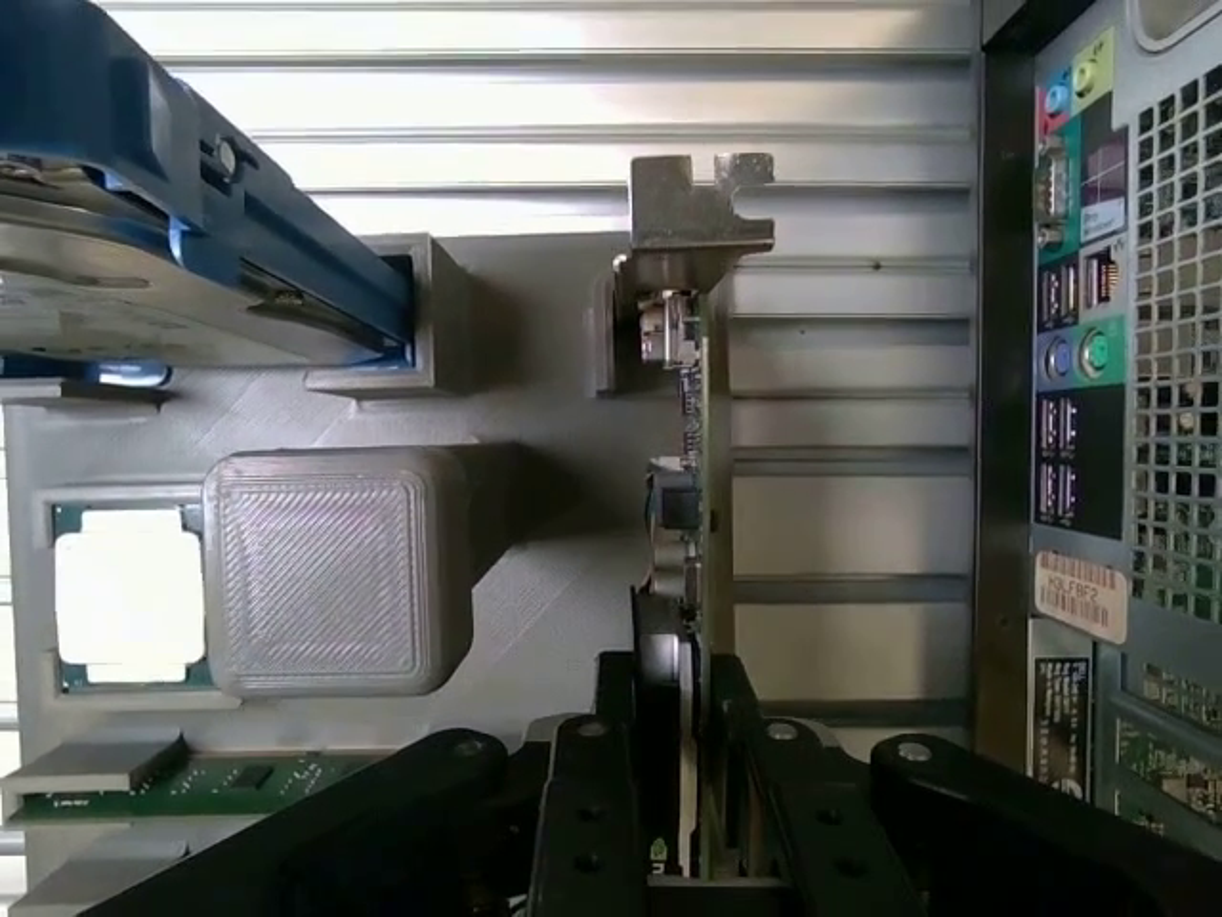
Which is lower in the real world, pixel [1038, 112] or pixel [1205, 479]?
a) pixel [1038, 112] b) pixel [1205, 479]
a
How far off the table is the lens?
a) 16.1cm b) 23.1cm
b
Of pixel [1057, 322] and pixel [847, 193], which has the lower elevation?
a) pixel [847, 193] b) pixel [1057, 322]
a
